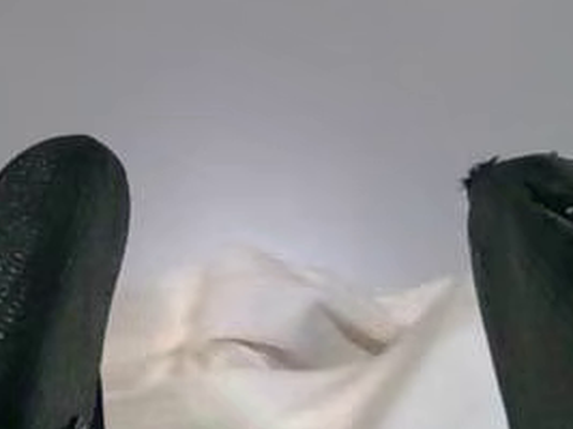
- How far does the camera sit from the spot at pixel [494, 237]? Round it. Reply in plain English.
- It's 0.10 metres away.
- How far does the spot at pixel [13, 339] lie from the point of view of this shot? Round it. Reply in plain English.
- 0.06 metres from the camera.
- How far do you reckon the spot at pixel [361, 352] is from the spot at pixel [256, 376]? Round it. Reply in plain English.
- The distance is about 0.05 metres.
